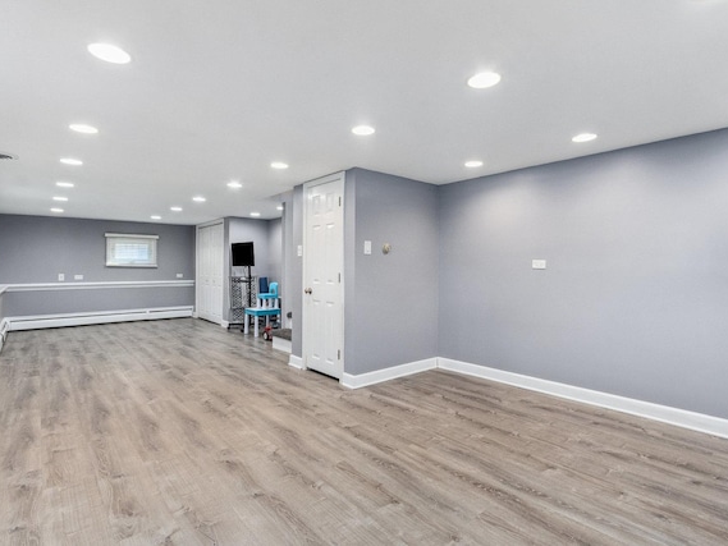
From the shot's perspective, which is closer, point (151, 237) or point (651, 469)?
point (651, 469)

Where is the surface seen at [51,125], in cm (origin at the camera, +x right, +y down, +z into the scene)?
(-237, -112, 304)

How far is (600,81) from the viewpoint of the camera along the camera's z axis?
220 centimetres

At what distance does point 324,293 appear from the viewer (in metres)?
4.65

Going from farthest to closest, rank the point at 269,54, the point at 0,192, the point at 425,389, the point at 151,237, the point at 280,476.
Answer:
1. the point at 151,237
2. the point at 0,192
3. the point at 425,389
4. the point at 280,476
5. the point at 269,54

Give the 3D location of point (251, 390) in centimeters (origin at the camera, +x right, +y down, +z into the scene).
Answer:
(-119, 125, 416)

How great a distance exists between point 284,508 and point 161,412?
6.54 feet

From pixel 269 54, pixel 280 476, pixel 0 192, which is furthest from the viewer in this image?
pixel 0 192

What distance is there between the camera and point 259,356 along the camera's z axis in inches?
227

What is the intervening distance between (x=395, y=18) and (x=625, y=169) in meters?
2.85

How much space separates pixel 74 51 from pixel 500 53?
2.12 m

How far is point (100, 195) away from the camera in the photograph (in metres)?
5.94

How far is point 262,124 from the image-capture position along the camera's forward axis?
9.70ft

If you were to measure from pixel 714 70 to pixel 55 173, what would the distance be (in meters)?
5.99

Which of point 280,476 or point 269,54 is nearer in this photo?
point 269,54

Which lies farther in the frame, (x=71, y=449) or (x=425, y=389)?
(x=425, y=389)

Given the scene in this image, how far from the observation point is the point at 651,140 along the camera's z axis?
10.5 feet

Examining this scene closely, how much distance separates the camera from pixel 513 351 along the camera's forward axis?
4267 millimetres

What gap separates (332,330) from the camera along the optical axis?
4536 millimetres

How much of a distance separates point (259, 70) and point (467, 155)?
2212mm

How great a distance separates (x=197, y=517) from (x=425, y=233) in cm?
375

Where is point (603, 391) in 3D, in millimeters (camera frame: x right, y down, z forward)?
(2250, 1117, 3567)

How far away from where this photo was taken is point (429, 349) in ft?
16.3
